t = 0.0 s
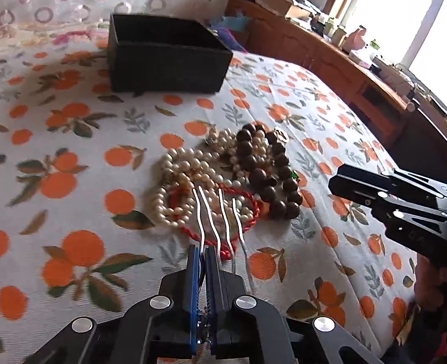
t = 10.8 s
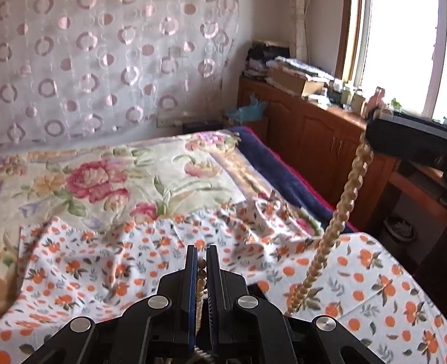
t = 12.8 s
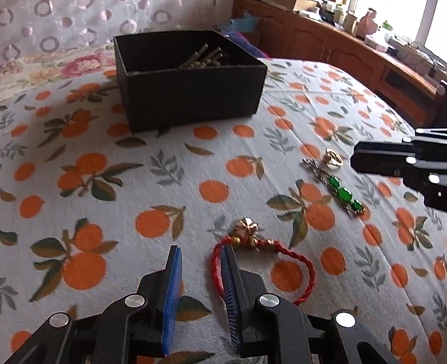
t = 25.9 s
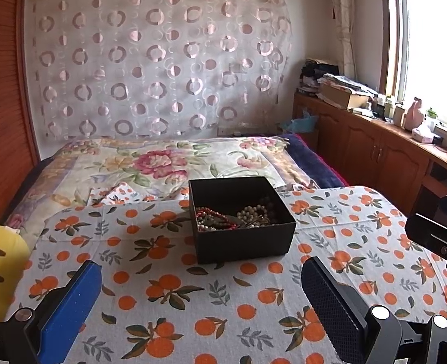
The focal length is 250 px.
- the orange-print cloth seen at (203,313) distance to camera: 24.7cm
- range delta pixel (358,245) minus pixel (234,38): -155.1cm
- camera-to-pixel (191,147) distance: 138.6cm
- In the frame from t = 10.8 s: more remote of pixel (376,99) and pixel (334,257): pixel (376,99)
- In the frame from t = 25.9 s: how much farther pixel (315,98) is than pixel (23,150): 109.9cm
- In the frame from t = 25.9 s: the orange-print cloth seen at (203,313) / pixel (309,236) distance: 20.8cm
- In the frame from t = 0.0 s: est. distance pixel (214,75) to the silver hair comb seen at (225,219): 17.2cm
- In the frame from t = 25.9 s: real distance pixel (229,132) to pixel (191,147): 99.3cm
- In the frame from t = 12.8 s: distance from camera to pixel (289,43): 155.8cm
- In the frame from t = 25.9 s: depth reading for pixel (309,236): 37.0cm
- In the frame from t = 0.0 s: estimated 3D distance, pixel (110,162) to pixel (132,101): 8.6cm
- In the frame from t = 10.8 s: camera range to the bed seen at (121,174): 98.4cm
